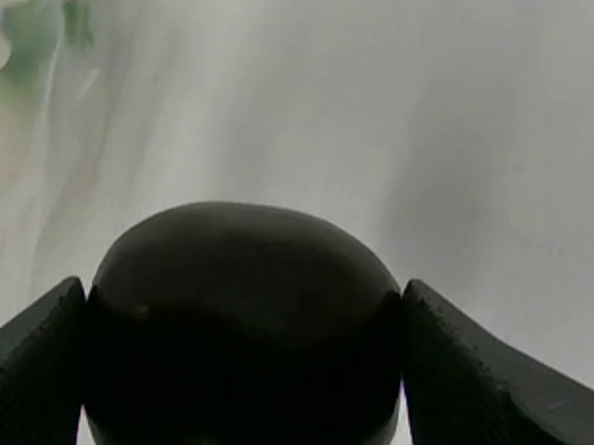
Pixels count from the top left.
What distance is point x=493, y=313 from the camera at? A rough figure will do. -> 31 cm.
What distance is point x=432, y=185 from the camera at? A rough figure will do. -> 31 cm.
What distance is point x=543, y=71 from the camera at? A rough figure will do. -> 30 cm.
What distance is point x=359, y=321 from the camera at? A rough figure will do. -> 14 cm.
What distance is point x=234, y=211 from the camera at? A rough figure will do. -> 15 cm.
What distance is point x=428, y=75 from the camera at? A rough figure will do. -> 32 cm.
